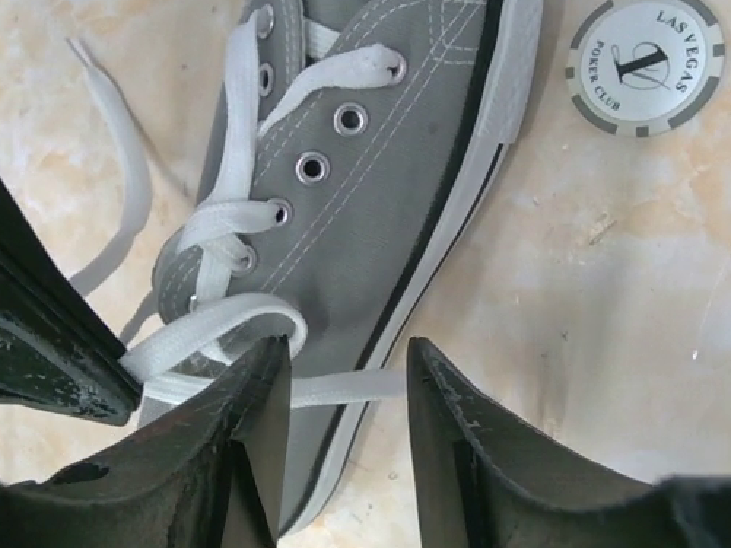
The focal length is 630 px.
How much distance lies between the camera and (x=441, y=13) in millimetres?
161

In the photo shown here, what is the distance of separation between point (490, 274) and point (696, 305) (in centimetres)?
5.8

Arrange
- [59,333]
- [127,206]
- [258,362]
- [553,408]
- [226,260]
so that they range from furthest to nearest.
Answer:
[127,206] → [553,408] → [226,260] → [59,333] → [258,362]

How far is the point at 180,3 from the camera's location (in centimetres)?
25.3

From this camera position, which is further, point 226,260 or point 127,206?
point 127,206

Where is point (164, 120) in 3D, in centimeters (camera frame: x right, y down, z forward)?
(-8.4, -6.4, 26.2)

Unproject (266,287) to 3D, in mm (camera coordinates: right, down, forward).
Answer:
(-28, 4, 181)

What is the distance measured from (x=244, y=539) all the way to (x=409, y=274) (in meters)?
0.105

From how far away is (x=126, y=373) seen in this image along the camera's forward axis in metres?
0.162

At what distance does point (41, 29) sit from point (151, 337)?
21.1cm

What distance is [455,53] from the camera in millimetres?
164

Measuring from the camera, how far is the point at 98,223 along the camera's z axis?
0.286 meters

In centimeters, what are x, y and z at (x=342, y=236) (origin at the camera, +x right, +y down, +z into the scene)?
(-0.7, -1.0, 17.7)

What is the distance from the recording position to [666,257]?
174mm

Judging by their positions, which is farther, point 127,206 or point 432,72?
point 127,206

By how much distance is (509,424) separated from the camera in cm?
9.3

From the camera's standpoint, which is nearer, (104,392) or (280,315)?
(104,392)

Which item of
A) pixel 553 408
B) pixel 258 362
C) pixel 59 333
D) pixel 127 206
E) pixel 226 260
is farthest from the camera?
pixel 127 206

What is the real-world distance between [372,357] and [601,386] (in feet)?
0.224

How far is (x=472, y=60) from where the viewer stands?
0.545 ft

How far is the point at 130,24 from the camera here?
10.51 inches
